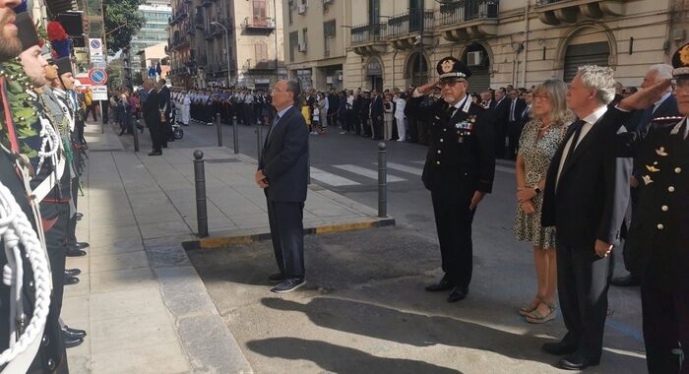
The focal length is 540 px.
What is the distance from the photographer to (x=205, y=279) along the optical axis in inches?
207

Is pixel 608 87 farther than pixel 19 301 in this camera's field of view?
Yes

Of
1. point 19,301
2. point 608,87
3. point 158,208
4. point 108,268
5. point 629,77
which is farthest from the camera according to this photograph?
point 629,77

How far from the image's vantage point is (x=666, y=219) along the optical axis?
2654 mm

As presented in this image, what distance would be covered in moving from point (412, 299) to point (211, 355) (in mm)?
1862

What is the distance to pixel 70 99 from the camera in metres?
7.57

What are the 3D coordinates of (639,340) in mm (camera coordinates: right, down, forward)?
(2141, 1112, 3896)

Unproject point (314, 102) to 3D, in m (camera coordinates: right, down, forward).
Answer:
(-1.39, -3.90, 24.89)

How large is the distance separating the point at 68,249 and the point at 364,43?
85.9 ft

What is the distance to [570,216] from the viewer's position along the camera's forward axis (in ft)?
11.1

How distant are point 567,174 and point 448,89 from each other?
1353mm

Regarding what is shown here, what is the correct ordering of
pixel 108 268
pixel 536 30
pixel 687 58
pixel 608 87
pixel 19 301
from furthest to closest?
1. pixel 536 30
2. pixel 108 268
3. pixel 608 87
4. pixel 687 58
5. pixel 19 301

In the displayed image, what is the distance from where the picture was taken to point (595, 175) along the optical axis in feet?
10.6

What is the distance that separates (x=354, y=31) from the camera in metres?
31.1

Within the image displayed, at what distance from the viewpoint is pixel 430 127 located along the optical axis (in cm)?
466

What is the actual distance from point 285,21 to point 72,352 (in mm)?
42331

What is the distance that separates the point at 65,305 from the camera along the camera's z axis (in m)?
4.35

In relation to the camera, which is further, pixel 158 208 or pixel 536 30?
pixel 536 30

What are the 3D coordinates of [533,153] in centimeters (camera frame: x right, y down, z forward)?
(145, -26, 410)

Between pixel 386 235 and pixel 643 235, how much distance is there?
13.3 feet

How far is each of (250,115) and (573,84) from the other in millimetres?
27792

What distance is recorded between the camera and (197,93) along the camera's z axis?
32594 mm

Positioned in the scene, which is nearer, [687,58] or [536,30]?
[687,58]
